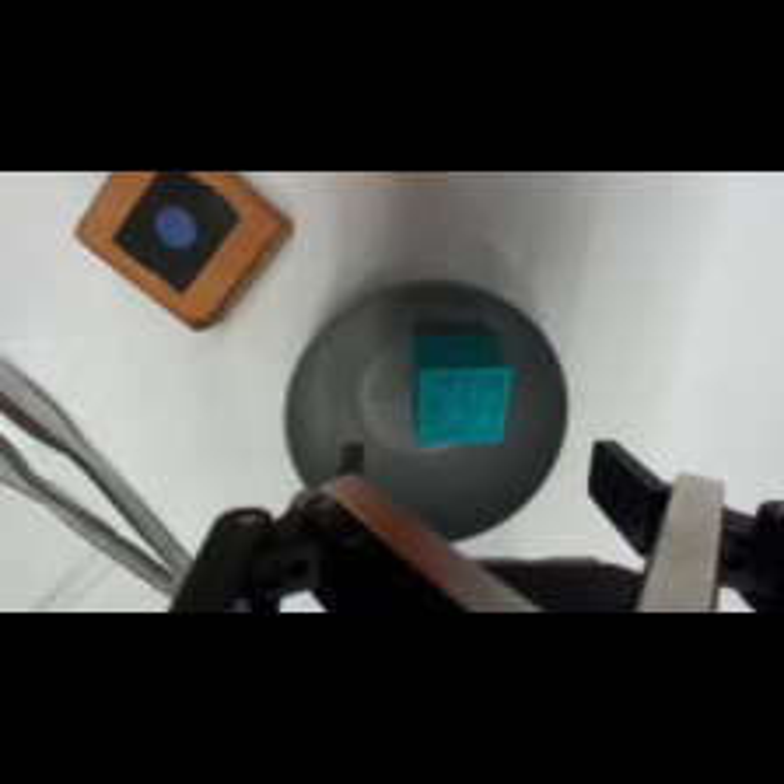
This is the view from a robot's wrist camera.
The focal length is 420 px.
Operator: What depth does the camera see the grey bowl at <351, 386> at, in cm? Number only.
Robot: 30.8
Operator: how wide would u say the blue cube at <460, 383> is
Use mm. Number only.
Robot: 54
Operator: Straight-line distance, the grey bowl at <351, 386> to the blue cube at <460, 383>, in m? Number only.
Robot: 0.096
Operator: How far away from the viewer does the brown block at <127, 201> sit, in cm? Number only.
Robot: 24.1
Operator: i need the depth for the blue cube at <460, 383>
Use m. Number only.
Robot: 0.241
